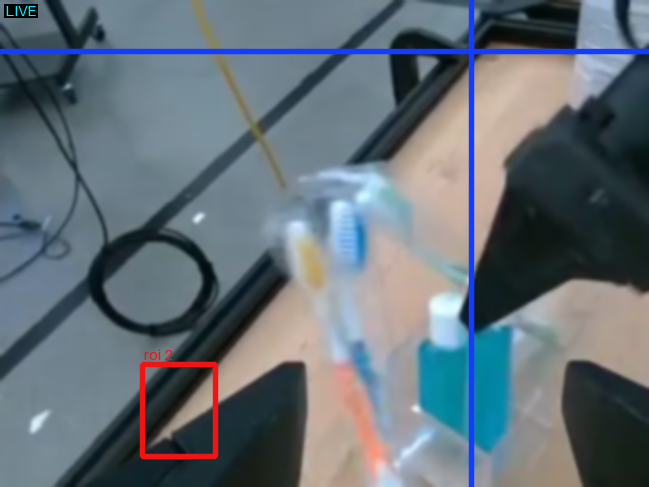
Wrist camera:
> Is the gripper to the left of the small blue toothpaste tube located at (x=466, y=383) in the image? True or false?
true
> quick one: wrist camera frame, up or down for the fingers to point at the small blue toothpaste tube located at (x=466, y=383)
down
